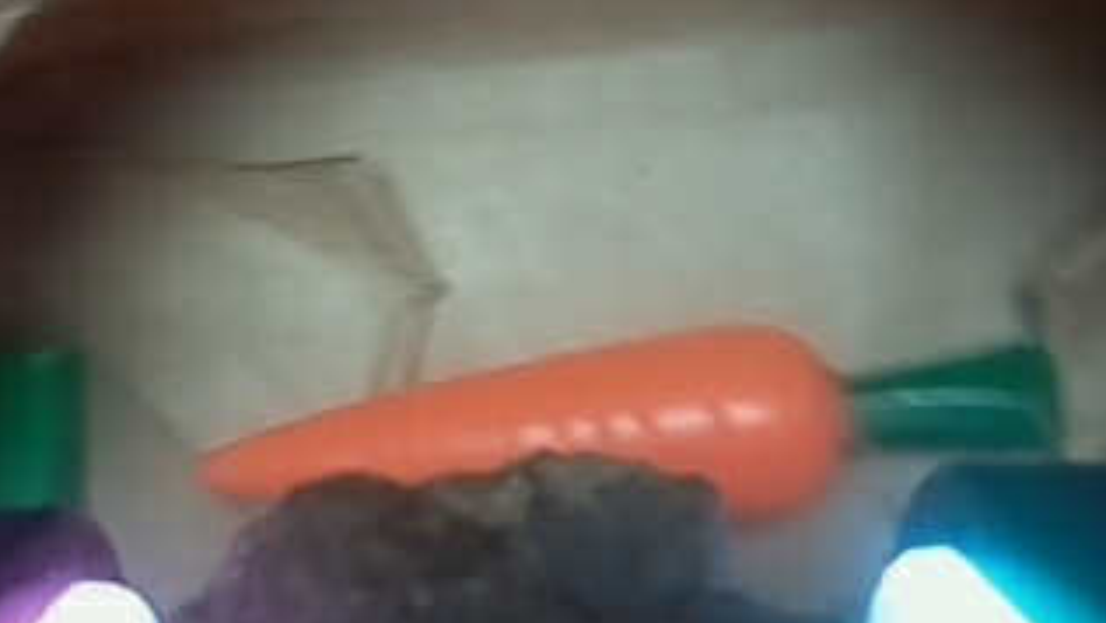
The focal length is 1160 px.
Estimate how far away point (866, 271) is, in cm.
18.9
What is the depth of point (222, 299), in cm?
19.8
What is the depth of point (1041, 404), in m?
0.181
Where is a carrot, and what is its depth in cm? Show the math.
Position in the image: (740, 411)
Endpoints: (285, 423), (1051, 423)
Size in pixels = 1051 - 285 = 766 px
Physical size ≈ 12.3 cm
Distance = focal length · physical size / size in pixels = 1160 · 12.3 / 766 = 18.6 cm
